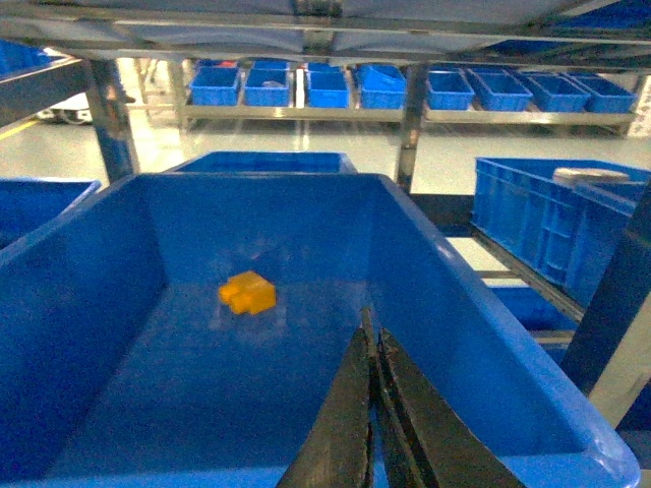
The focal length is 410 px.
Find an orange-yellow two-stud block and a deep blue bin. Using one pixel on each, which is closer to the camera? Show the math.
Orange-yellow two-stud block: at (247, 292), depth: about 54.7 cm
Deep blue bin: at (225, 162), depth: about 96.2 cm
Compare the depths: 54.7 < 96.2
Closer: orange-yellow two-stud block
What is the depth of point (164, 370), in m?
0.456
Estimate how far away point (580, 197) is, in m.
0.593
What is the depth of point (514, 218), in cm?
81.6
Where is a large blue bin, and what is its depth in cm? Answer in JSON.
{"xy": [134, 380], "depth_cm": 43.9}
